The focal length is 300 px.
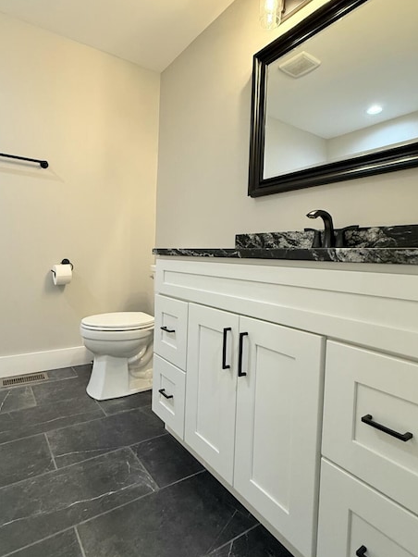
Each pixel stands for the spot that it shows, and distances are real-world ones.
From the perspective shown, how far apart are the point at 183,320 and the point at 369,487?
718 millimetres

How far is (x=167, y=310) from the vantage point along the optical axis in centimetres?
128

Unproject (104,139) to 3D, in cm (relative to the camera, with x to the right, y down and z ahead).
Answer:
(-79, -104, 218)

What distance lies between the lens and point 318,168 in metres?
1.28

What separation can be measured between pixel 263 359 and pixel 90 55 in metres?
2.38

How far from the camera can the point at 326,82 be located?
4.23 ft

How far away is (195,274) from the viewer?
1.12m

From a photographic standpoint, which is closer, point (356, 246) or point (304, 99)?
point (356, 246)

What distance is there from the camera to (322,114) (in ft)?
4.27

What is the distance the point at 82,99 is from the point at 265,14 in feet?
4.39

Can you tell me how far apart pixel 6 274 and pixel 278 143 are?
5.97ft

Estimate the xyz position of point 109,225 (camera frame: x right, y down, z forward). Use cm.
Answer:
(-77, -41, 227)

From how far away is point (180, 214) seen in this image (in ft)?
7.09

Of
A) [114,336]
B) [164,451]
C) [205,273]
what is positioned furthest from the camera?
[114,336]

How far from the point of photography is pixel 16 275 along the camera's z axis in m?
1.93

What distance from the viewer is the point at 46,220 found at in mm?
2009

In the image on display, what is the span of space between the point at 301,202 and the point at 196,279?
64 centimetres

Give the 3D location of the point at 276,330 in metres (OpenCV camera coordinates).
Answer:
(0.17, 0.13, 0.81)

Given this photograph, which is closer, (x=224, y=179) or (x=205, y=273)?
(x=205, y=273)

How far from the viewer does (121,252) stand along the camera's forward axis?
7.69 ft

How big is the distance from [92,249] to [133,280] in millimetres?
406

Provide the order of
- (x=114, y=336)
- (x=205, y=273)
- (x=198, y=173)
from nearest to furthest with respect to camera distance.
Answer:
(x=205, y=273) < (x=114, y=336) < (x=198, y=173)

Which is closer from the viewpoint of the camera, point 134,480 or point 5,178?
point 134,480
